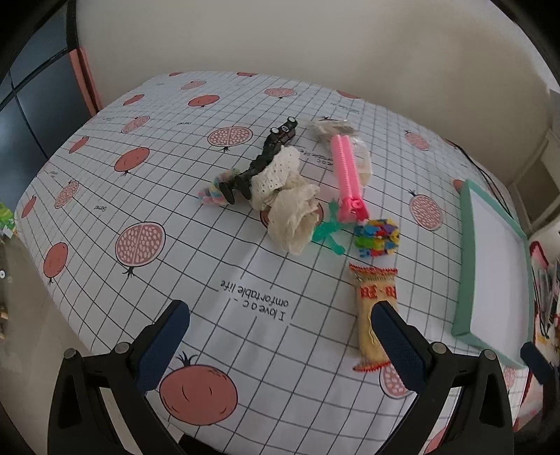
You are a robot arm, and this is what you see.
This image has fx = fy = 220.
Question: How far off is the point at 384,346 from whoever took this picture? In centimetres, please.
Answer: approx. 8.9 centimetres

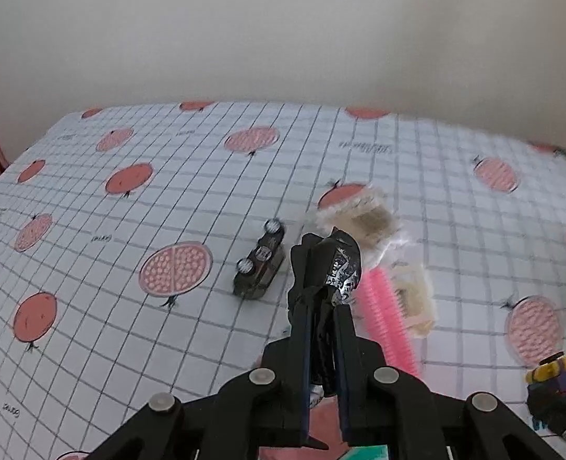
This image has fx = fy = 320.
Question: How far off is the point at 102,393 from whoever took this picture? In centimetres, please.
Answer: approx. 20.3 centimetres

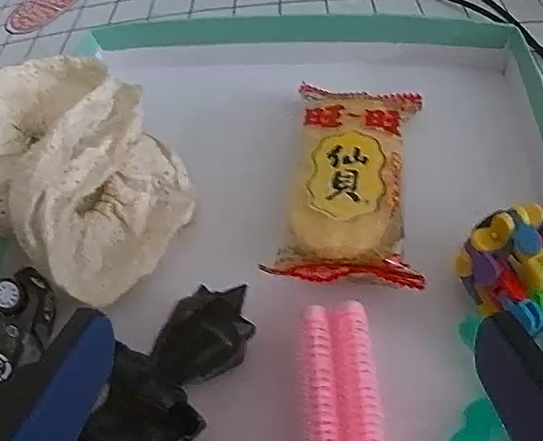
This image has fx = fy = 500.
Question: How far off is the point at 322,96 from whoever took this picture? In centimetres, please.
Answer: approx. 21.5 centimetres

